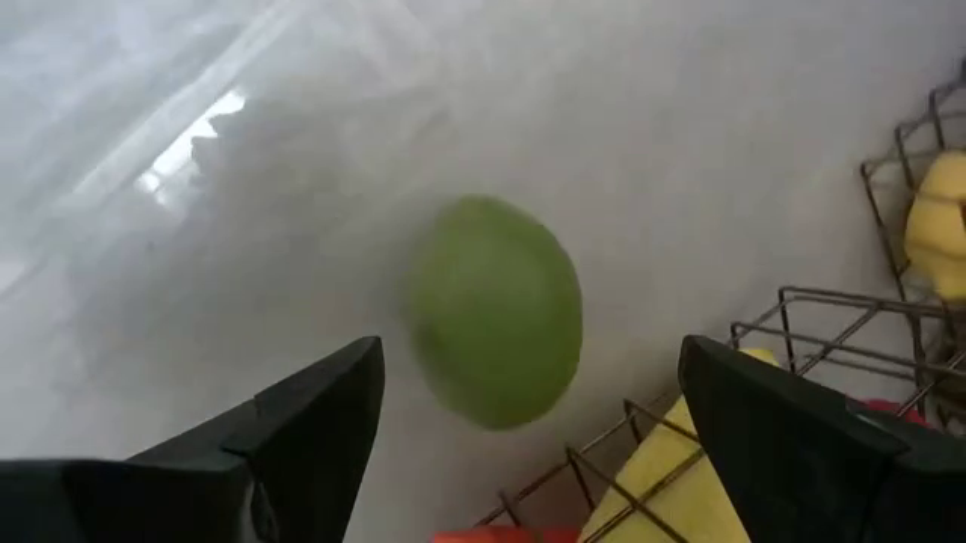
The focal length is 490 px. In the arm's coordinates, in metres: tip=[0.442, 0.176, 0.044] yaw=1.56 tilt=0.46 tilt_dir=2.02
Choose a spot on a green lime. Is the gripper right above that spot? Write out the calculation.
Green lime: at (495, 309)
Where the gripper would land: (494, 338)
Error right in the picture ≈ 0.001 m
Error up in the picture ≈ 0.008 m
Picture right, in the arm's axes = (cos(yaw), sin(yaw)) = (cos(1.56), sin(1.56)) = (0.011, 1.000)
Picture up, in the arm's axes = (-sin(yaw), cos(yaw)) = (-1.000, 0.011)
Move = error right · picture right + error up · picture up = 0.001 · (0.011, 1.000) + 0.008 · (-1.000, 0.011) = (-0.008, 0.001) m
Goal = tip + move = (0.442, 0.176) + (-0.008, 0.001) = (0.434, 0.177) m
Length of the move = √((-0.008)² + 0.001²) = 0.008 m
Lined up (within 0.02 m)? 0.008 < 0.02, so yes
